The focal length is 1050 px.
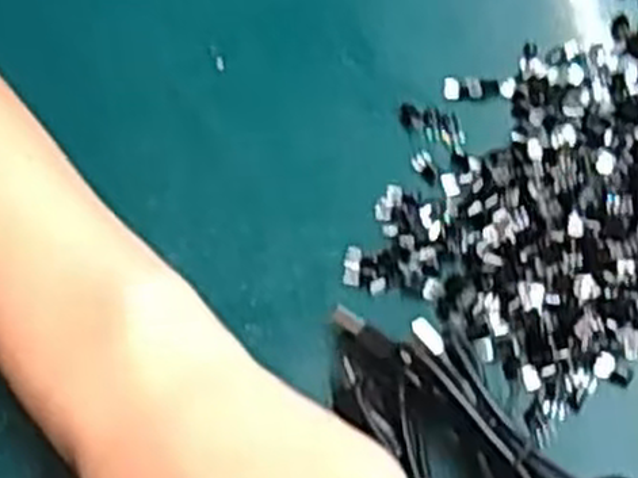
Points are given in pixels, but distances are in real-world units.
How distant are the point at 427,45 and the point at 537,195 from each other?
7.6cm

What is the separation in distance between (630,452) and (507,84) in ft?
0.46

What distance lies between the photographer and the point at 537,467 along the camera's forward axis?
27.7 centimetres

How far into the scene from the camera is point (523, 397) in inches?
12.50

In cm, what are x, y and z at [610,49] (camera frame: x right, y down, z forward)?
(10.7, -7.0, 37.6)

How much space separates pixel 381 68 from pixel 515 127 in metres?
0.05

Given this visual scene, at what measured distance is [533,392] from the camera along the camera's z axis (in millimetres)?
317

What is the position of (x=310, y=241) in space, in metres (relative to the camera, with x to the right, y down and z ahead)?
(-0.002, 0.001, 0.354)

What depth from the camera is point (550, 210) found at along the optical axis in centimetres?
34.0

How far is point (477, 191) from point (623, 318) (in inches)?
2.61

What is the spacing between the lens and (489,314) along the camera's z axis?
0.33m

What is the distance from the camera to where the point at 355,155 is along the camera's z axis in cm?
36.7

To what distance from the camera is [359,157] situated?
0.37m

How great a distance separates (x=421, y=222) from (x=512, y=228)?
0.03 m

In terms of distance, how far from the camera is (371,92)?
1.240 ft

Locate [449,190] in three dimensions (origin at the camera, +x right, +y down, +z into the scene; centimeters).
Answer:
(4.5, -1.7, 35.6)

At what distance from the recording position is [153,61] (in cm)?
40.1
